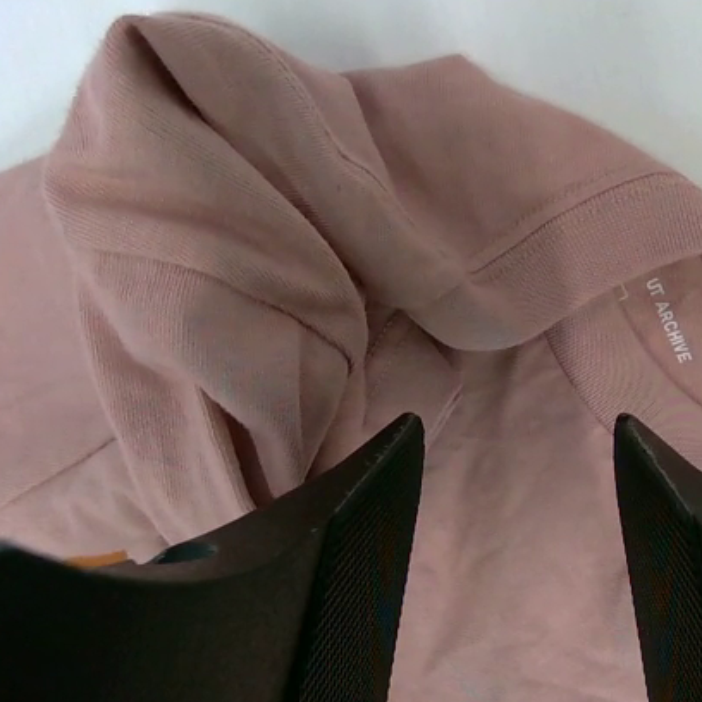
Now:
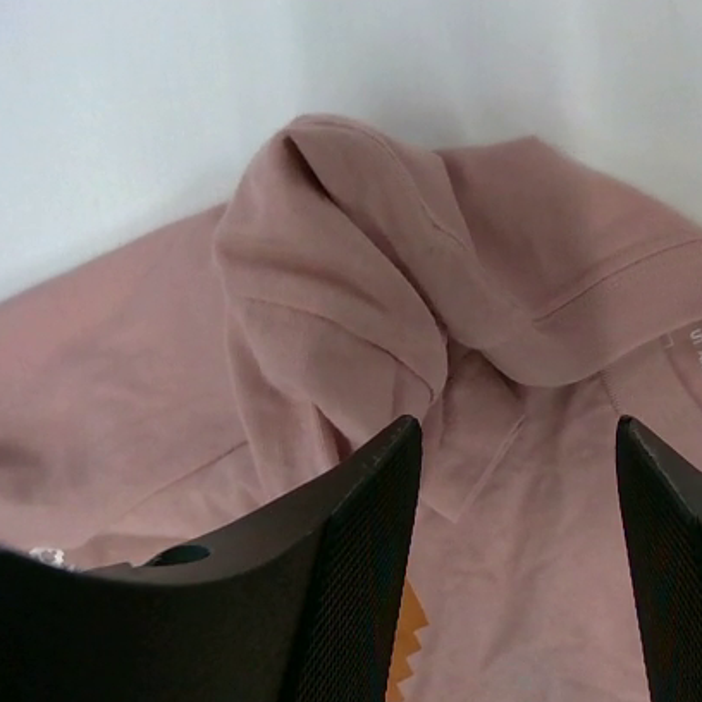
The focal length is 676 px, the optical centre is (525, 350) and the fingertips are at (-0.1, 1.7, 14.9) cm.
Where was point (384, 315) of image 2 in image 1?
[283, 269]
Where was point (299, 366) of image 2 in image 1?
[174, 336]
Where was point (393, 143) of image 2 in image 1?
[283, 53]
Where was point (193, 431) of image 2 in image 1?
[53, 424]
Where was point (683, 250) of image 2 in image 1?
[639, 185]
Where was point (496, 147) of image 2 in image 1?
[413, 67]
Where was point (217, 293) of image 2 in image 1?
[60, 247]
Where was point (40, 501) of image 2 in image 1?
out of view
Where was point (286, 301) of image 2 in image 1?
[150, 253]
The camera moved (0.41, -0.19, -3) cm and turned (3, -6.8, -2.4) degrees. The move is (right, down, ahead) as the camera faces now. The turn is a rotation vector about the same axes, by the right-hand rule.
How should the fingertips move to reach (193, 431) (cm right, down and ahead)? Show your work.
In image 1: (53, 424)
Lens distortion: small
With the camera's turn undone = (53, 424) rotated by (-3, 6.8, 2.4) degrees = (158, 437)
Parallax in x = 158 − 193 = -35 px
Pixels from centre = 158 − 525 = -367 px
Depth = (focal length × move right − pixels from centre × move ahead) ÷ parallax = (676 × 0.41 − (-367) × (-3)) ÷ (-35) = (277.16 − 1101) ÷ (-35) = -823.84 ÷ (-35) = 23.5 cm
Right of the camera ≈ -11.7 cm
Down from the camera ≈ 2.8 cm
From the fingertips = (right, down, depth) − fingertips = (-11.7, 2.8, 23.5) − (-0.1, 1.7, 14.9) = (-11.6, 1.1, 8.6) cm
Is that point where the fingertips would close? no
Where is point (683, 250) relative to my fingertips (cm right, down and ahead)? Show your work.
In image 1: (639, 185)
Lens distortion: small
With the camera's turn undone = (639, 185) rotated by (-3, 6.8, 2.4) degrees = (728, 225)
Parallax in x = 728 − 683 = 45 px
Pixels from centre = 728 − 525 = 203 px
Depth = (focal length × move right − pixels from centre × move ahead) ÷ parallax = (676 × 0.41 − 203 × (-3)) ÷ 45 = (277.16 − (-609)) ÷ 45 = 886.16 ÷ 45 = 19.7 cm
Right of the camera = (x − centre x) × depth ÷ focal length = (683 − 525) × 19.7 ÷ 676 = 4.6 cm
Down from the camera = (y − centre y) × depth ÷ focal length = (250 − 350) × 19.7 ÷ 676 = -2.9 cm
From the fingertips = (right, down, depth) − fingertips = (4.6, -2.9, 19.7) − (-0.1, 1.7, 14.9) = (4.7, -4.6, 4.8) cm
Is that point where the fingertips would close? no
